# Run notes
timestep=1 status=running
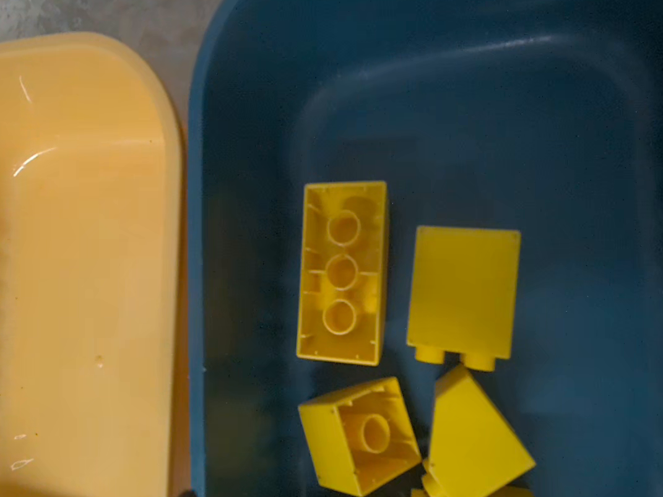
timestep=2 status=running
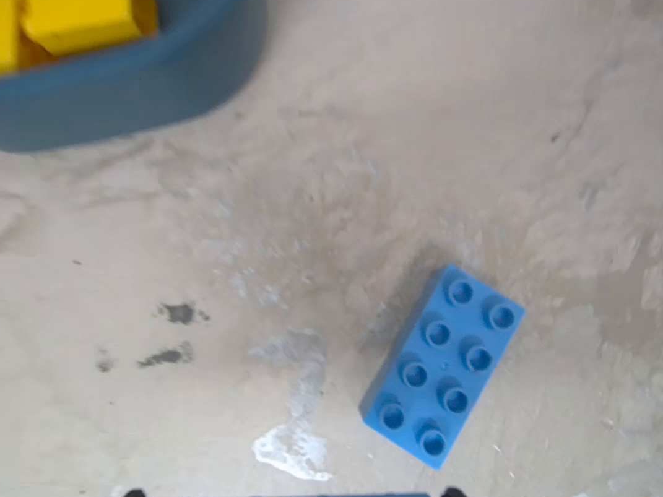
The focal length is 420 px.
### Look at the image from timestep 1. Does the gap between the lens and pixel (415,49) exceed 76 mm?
Yes.

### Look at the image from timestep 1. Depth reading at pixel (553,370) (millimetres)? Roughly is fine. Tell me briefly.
Around 162 mm.

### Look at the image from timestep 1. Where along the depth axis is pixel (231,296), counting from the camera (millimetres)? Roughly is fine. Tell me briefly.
142 mm or so.

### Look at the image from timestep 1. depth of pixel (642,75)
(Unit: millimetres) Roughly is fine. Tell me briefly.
Approximately 163 mm.

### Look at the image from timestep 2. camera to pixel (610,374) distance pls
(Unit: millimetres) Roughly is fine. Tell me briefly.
It's about 173 mm away.

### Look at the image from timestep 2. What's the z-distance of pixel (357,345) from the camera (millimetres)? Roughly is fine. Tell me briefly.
Around 172 mm.

